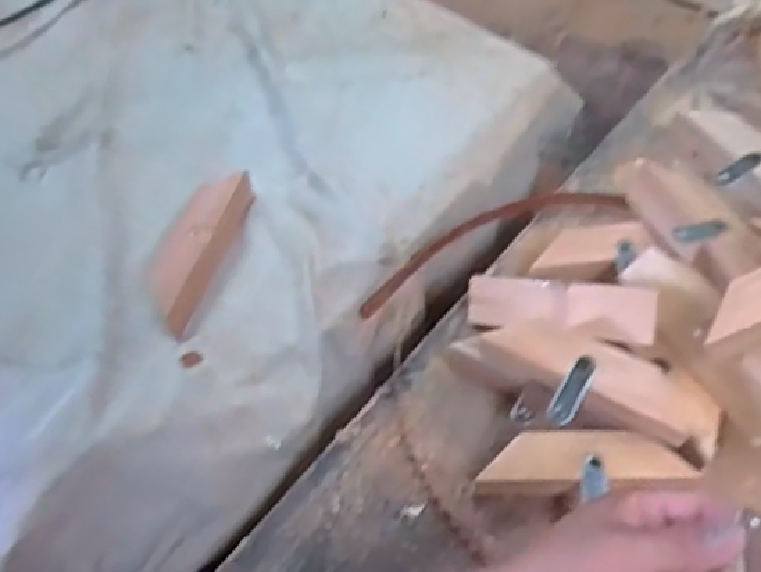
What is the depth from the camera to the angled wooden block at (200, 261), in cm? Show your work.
Opposite edges: (245, 171), (163, 315)
Real size across the view: about 14.6 cm
Size in pixels = sqrt((245 - 163)^2 + (315 - 171)^2) = 166 px
Focal length: about 810 px
Depth = focal length * real size / size in pixels = 810 * 14.6 / 166 = 71.2 cm
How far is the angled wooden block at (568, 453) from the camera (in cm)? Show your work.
Opposite edges: (476, 477), (701, 475)
Real size across the view: about 16.6 cm
Size in pixels = sqrt((701 - 476)^2 + (477 - 475)^2) = 225 px
Depth = focal length * real size / size in pixels = 810 * 16.6 / 225 = 59.8 cm
